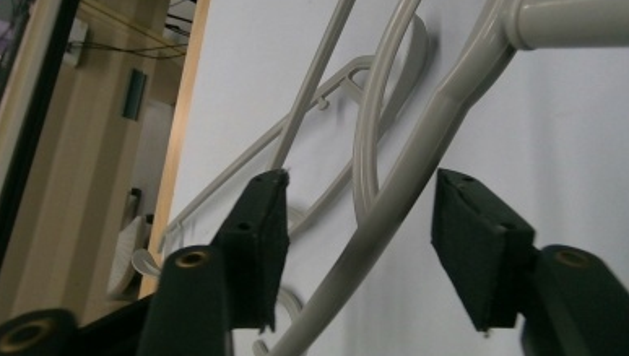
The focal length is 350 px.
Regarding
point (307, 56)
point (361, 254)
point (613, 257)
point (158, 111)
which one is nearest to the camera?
point (361, 254)

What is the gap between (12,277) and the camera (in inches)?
43.91

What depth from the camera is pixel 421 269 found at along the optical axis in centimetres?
21.3

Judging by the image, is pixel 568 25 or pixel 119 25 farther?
pixel 119 25

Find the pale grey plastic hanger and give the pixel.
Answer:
(387, 226)

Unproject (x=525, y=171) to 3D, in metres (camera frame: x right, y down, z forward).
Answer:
(0.114, -0.004, 0.185)

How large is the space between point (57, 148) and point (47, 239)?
30.8 centimetres

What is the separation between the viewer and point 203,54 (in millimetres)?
495

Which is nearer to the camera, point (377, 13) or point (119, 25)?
point (377, 13)

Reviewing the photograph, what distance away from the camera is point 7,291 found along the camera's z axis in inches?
43.50

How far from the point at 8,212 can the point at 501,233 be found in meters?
1.062

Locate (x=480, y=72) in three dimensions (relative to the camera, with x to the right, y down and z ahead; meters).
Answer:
(0.035, -0.023, 0.074)

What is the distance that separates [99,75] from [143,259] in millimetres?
1207

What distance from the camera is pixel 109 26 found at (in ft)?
4.596

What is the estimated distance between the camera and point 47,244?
1.185 metres

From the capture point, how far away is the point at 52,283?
118.6cm

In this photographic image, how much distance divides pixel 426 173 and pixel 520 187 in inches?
5.17

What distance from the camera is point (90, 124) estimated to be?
1.313 metres
